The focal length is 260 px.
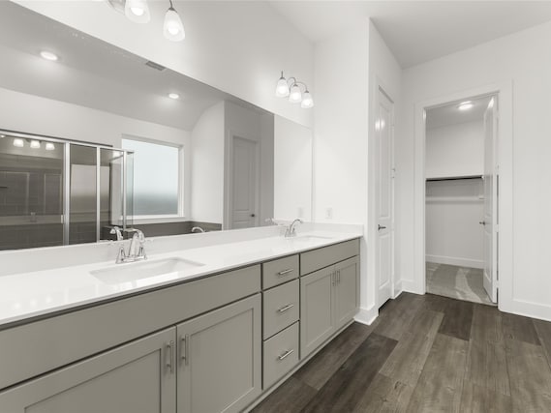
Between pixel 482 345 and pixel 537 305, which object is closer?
pixel 482 345

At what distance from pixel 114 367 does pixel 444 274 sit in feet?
15.2

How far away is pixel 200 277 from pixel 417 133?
3.31 m

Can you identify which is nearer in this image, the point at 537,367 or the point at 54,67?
the point at 54,67

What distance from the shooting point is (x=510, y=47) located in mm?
2898

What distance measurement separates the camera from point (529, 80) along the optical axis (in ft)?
9.20

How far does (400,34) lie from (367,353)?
309 cm

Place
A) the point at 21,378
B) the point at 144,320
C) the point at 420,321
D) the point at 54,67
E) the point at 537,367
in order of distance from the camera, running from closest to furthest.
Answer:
the point at 21,378
the point at 144,320
the point at 54,67
the point at 537,367
the point at 420,321

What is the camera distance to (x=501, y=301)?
291 cm

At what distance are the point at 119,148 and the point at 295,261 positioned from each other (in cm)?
125

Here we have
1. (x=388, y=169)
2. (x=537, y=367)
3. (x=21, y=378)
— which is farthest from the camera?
(x=388, y=169)

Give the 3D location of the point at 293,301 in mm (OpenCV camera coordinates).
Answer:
(114, 618, 1722)

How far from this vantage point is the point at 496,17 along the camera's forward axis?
2.62 m

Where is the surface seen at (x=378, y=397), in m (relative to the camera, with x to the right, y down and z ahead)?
(0.60, 1.13, 1.60)

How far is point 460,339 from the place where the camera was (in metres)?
2.31

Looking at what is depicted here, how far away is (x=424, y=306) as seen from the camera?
2993 millimetres

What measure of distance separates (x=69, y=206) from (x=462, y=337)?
9.96ft

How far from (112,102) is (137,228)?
2.33ft

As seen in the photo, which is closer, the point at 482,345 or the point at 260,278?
the point at 260,278

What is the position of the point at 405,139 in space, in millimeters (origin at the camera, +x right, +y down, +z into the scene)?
(1655, -859, 3479)

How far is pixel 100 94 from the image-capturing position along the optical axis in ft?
4.41

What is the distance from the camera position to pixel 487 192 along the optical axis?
3.36m

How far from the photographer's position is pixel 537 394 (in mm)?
1674
